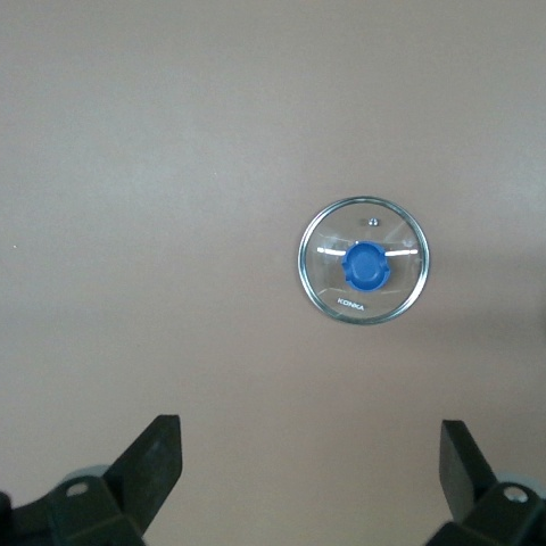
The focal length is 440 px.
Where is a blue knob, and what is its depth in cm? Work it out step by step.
Position in the image: (364, 262)
Endpoints: (359, 243), (371, 290)
Size in the image = √((371 − 359)² + (290 − 243)²) = 49 px
True size ≈ 6.0 cm
Depth = focal length × true size ÷ size in the image = 440 × 6.0 ÷ 49 = 53.9 cm
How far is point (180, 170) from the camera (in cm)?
57.2
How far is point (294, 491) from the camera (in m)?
0.639
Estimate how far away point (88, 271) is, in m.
0.589
